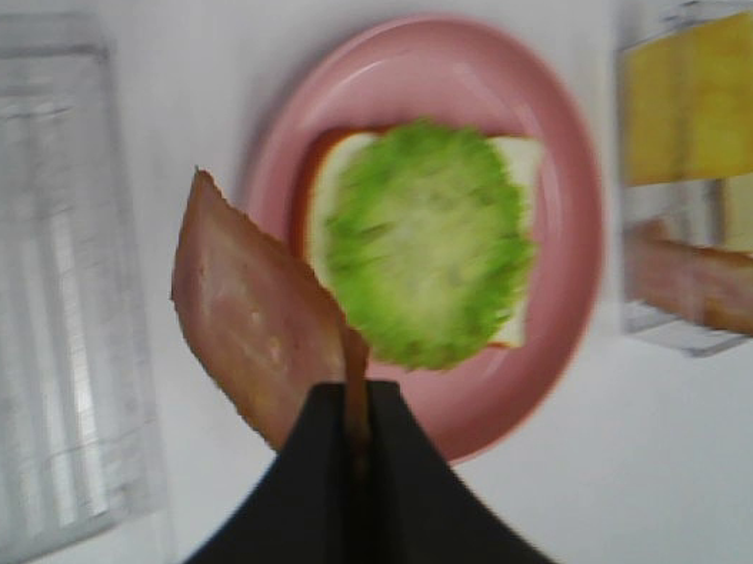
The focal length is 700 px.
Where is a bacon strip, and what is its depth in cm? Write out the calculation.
Position in the image: (716, 289)
Edges: (688, 320), (712, 248)
Size in the image = sqrt((712 - 688)^2 + (320 - 248)^2) = 76 px
Real size ≈ 4.2 cm
Distance from the camera = focal length * real size / size in the image = 700 * 4.2 / 76 = 38.7 cm
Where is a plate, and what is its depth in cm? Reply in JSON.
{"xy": [453, 70], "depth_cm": 35.5}
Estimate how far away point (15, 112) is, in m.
0.268
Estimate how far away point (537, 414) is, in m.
0.411
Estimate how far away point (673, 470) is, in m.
0.478
